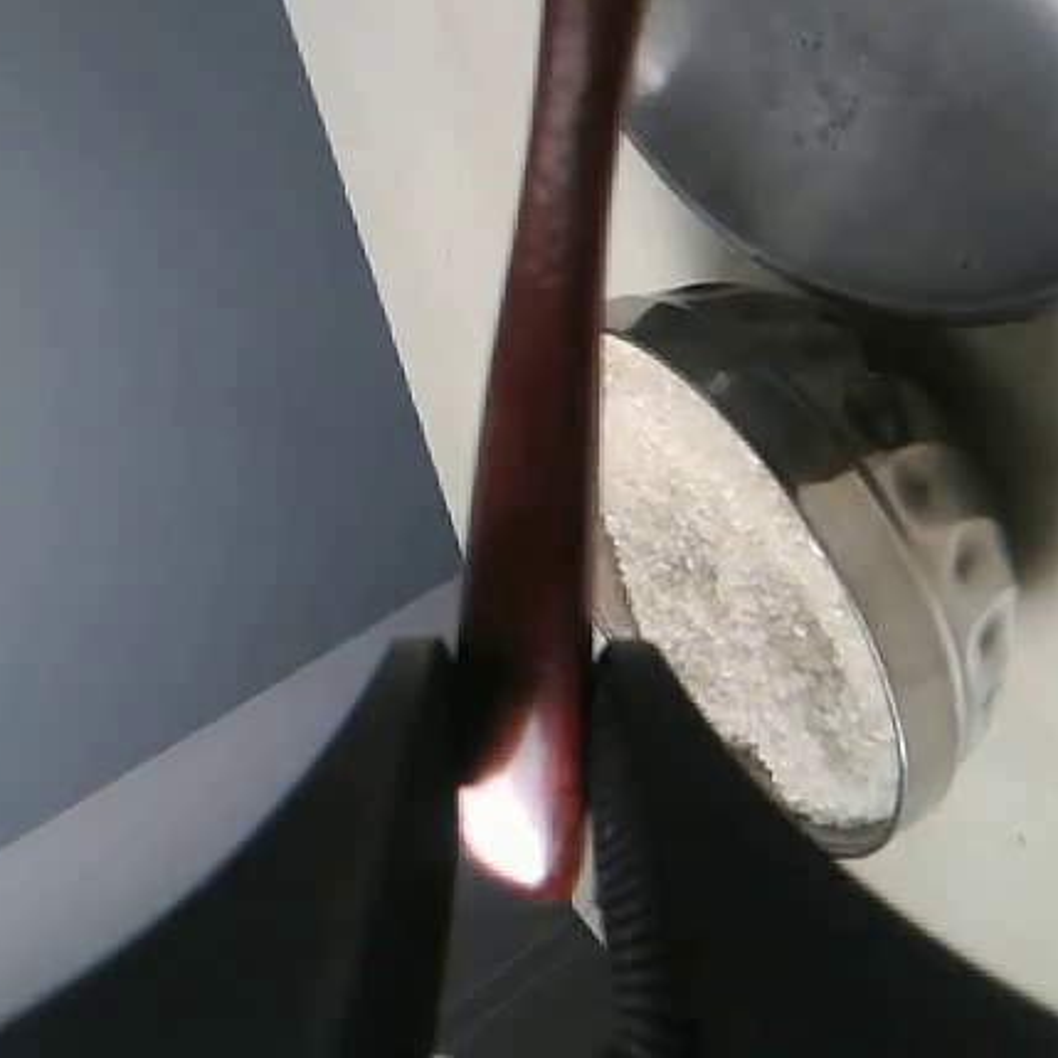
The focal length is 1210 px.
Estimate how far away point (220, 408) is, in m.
0.937
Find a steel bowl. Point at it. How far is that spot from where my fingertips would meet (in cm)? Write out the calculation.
Where the fingertips would meet: at (526, 734), depth ≈ 12.0 cm
Steel bowl: at (849, 435), depth ≈ 23.4 cm
Ahead = object depth - fingertip depth = 23.4 - 12.0 = 11.4 cm
Right of the fingertips ≈ 6.4 cm
Down from the fingertips ≈ -2.7 cm
Straight-line distance = √(ahead² + right² + down²) = √(11.4² + 6.4² + (-2.7)²) = 13.3 cm
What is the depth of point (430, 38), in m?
0.427
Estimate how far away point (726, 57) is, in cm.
27.5
